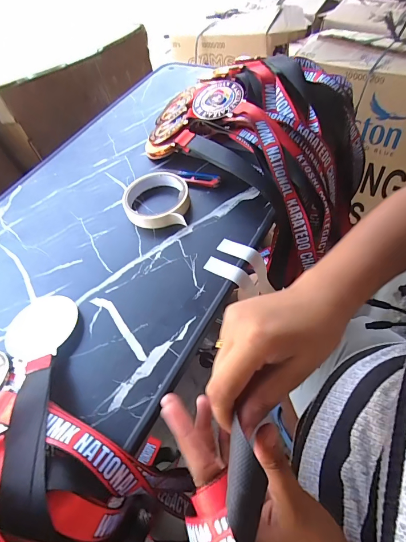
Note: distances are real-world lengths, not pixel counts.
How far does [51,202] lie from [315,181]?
38.1 centimetres

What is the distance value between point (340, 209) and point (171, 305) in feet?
1.313

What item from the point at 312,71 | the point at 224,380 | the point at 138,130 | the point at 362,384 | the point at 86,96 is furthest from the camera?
the point at 86,96

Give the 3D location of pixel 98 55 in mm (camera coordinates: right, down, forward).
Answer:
(-231, -475, 703)

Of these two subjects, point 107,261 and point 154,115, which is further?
point 154,115

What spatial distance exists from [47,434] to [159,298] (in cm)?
16.0

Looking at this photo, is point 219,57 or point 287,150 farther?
point 219,57

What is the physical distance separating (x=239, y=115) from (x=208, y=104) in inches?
2.64

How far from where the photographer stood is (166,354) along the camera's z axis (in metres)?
0.313

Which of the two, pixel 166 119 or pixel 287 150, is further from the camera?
pixel 166 119

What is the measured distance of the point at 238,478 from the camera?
0.589 feet

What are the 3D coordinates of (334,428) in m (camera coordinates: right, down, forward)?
(0.130, 0.155, 0.315)

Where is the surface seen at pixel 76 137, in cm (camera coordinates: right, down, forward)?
(-23.9, -25.1, 60.1)

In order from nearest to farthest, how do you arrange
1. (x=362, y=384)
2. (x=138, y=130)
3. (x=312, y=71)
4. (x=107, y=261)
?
1. (x=362, y=384)
2. (x=107, y=261)
3. (x=312, y=71)
4. (x=138, y=130)

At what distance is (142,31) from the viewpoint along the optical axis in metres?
0.793

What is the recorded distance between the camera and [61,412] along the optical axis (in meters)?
0.275

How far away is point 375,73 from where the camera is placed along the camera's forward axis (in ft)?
2.842

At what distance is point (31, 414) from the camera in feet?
0.897

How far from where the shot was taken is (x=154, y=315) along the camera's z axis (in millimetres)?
340

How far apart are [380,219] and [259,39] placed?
3.725 ft

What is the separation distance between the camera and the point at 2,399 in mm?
288

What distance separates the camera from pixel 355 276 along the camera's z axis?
10.06 inches

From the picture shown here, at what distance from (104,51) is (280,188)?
58.0 centimetres
